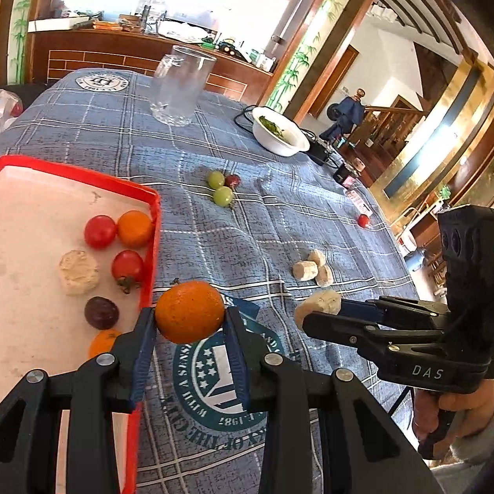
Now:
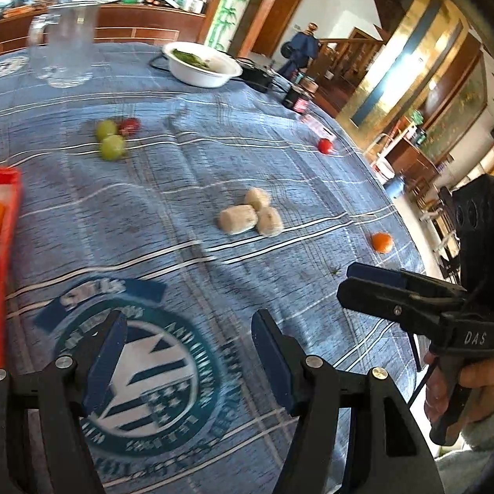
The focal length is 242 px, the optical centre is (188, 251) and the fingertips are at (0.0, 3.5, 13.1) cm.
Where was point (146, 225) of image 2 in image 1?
[251, 263]
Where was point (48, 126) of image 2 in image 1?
[164, 160]
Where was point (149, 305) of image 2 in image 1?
[249, 318]
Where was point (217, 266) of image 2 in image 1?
[292, 300]
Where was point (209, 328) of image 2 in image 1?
[285, 340]
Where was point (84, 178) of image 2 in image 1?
[204, 216]
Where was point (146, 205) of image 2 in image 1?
[252, 249]
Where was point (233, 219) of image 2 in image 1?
[304, 270]
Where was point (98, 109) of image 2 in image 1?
[209, 159]
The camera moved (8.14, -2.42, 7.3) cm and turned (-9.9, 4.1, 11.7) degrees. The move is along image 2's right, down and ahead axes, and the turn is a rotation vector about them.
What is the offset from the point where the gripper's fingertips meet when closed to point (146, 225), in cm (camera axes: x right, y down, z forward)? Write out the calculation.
In image 1: (251, 263)
Lens distortion: small
With the camera's turn undone = (251, 263) rotated by (9.9, -4.1, -11.7) degrees = (230, 210)
Parallax in x = 230 - 146 = 84 px
Pixels from centre = 230 - 188 = 42 px
Depth = (focal length · move right - pixels from centre · move ahead) / parallax = (242 · 8.14 - 42 · 7.3) / 84 = (1969.88 - 306.6) / 84 = 1663.28 / 84 = 19.8 cm
Right of the camera = (x - centre x) · depth / focal length = (146 - 188) · 19.8 / 242 = -3.4 cm
Down from the camera = (y - centre y) · depth / focal length = (225 - 251) · 19.8 / 242 = -2.1 cm
Offset = (right, down, depth) - fingertips = (-3.4, -2.1, 19.8) - (0.0, 3.5, 13.1) = (-3.4, -5.6, 6.7) cm
Between the fingers? no
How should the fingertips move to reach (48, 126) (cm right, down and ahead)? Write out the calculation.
In image 1: (164, 160)
Lens distortion: too large to triangulate
Depth ≈ 21.7 cm
Right of the camera ≈ -16.2 cm
Down from the camera ≈ -14.3 cm
Offset = (right, down, depth) - fingertips = (-16.2, -14.3, 21.7) - (0.0, 3.5, 13.1) = (-16.2, -17.8, 8.6) cm
Between the fingers? no
